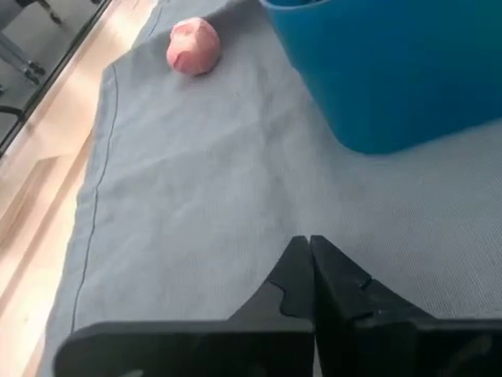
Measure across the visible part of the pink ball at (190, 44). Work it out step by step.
True size: about 3.1 cm
Opposite edges: (171, 41), (219, 51)
Size in the image = sqrt((219 - 171)^2 + (51 - 41)^2) = 49 px
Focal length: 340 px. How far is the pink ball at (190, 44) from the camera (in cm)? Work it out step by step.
Distance = focal length * true size / size in the image = 340 * 3.1 / 49 = 21.5 cm
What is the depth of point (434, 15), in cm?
8.9
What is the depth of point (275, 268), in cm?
8.1
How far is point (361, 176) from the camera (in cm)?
13.8
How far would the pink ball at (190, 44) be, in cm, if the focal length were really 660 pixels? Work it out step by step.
Distance = focal length * true size / size in the image = 660 * 3.1 / 49 = 41.8 cm
